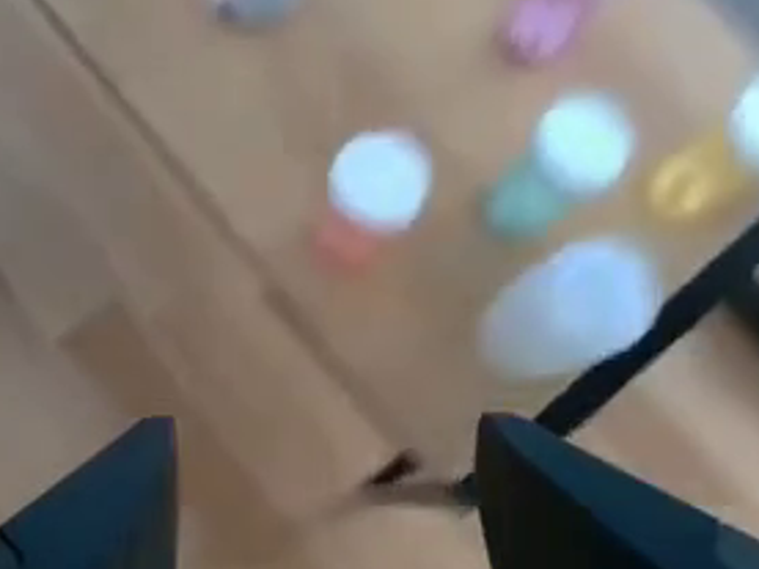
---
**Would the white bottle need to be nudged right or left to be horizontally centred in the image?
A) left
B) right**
A)

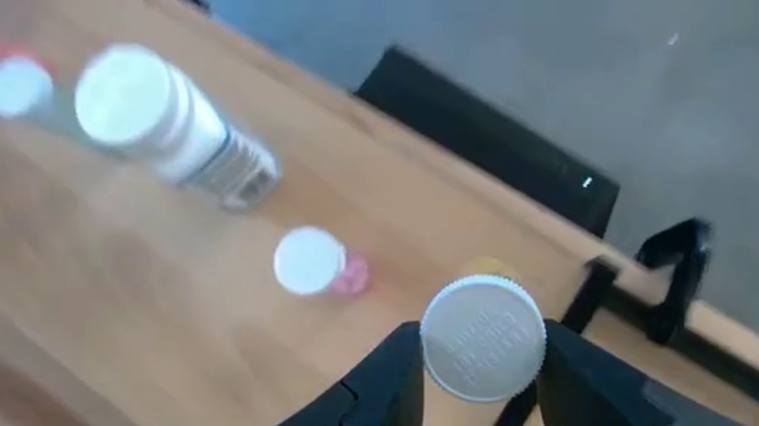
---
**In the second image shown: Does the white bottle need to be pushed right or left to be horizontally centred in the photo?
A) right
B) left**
A)

